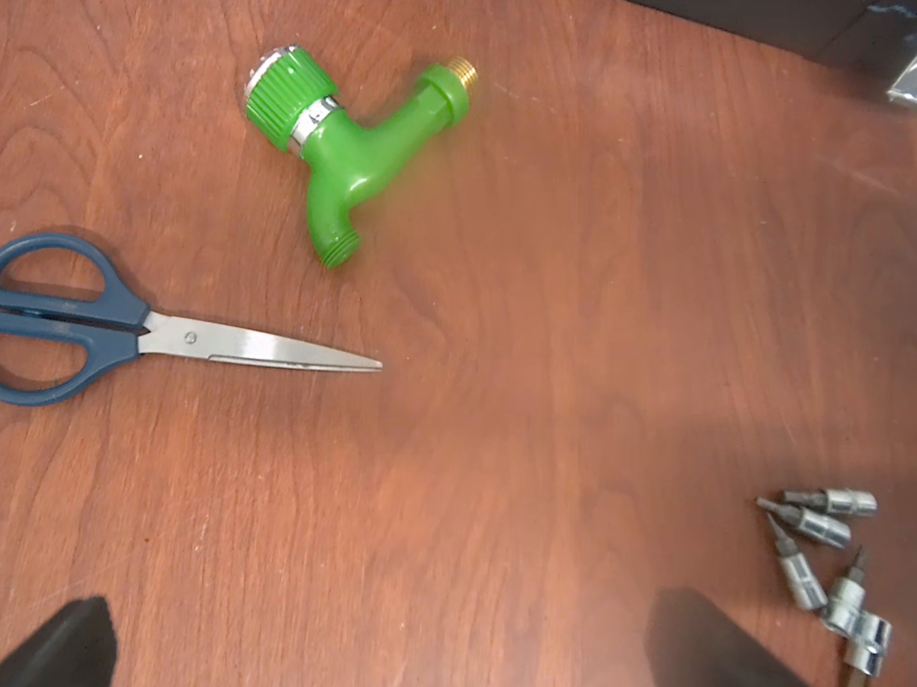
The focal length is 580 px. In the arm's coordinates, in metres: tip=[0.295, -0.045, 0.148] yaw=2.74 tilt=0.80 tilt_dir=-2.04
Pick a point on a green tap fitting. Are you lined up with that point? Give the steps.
Green tap fitting: at (352, 148)
Spot straight below the gripper: (366, 545)
Offset right in the image ≈ -0.007 m
Offset up in the image ≈ 0.147 m
Image right, in the arm's axes = (cos(yaw), sin(yaw)) = (cos(2.74), sin(2.74)) = (-0.920, 0.391)
Image up, in the arm's axes = (-sin(yaw), cos(yaw)) = (-0.391, -0.920)
Move = offset right · image right + offset up · image up = -0.007 · (-0.920, 0.391) + 0.147 · (-0.391, -0.920) = (-0.051, -0.138) m
Goal = tip + move = (0.295, -0.045) + (-0.051, -0.138) = (0.244, -0.183) m
Length of the move = √((-0.051)² + (-0.138)²) = 0.147 m
Lined up (within 0.02 m)? 0.147 ≥ 0.02, so no
